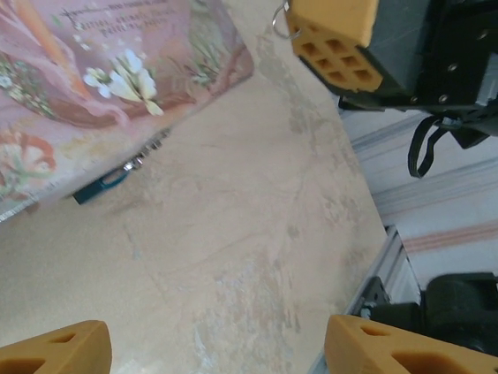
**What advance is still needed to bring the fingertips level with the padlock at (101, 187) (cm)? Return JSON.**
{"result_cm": 10.5}

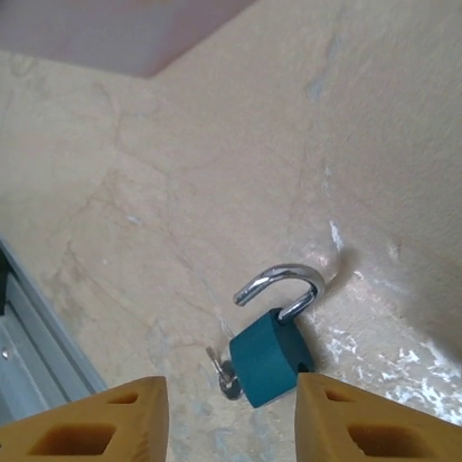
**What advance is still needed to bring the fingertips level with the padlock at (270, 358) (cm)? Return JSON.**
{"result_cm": 3.5}

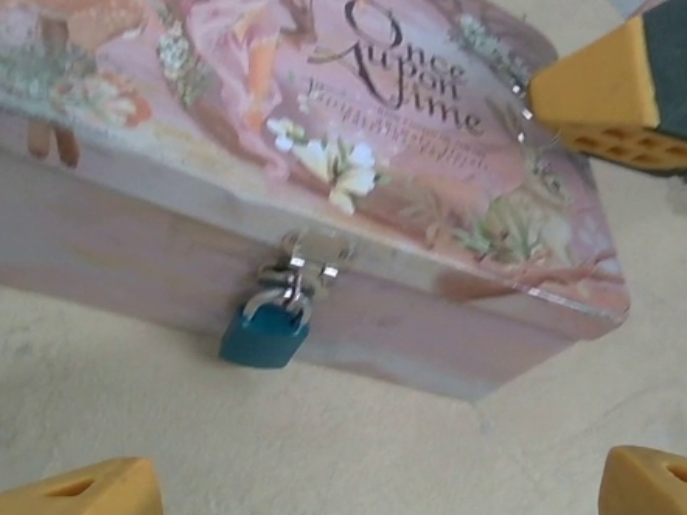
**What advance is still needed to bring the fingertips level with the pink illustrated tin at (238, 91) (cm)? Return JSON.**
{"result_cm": 11.3}

